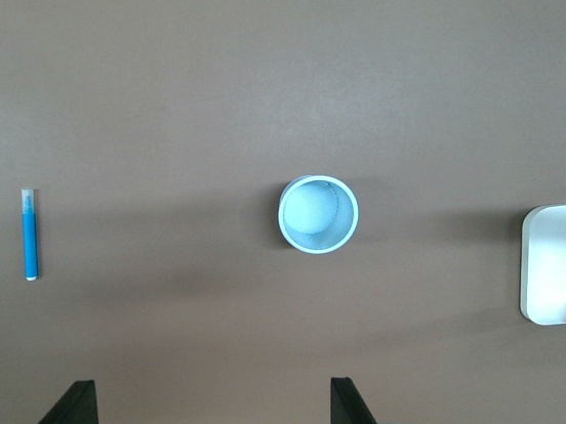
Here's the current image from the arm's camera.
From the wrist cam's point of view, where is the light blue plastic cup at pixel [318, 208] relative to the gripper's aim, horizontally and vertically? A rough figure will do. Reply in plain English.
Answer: Needs 0.12 meters to the right and 0.06 meters up to point at the light blue plastic cup at pixel [318, 208].
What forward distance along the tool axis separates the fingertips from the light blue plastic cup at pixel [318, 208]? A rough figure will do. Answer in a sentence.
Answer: It's 0.38 meters.
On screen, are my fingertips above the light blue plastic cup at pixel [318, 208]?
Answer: No.
